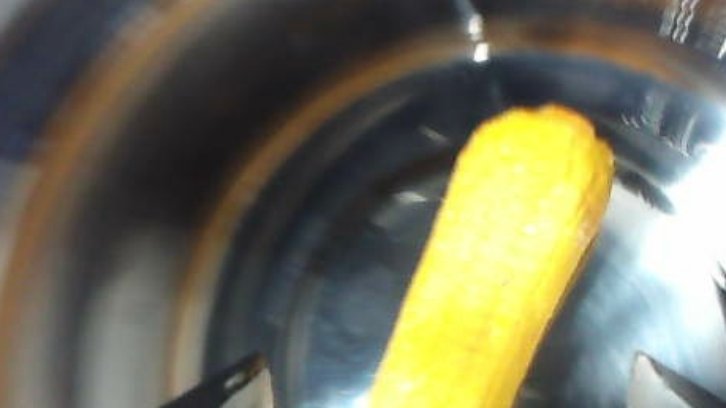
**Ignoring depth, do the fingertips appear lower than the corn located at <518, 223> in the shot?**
Yes

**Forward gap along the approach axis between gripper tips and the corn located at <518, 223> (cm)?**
4.3 cm

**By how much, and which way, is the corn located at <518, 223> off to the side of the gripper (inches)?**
Right 0.6 in

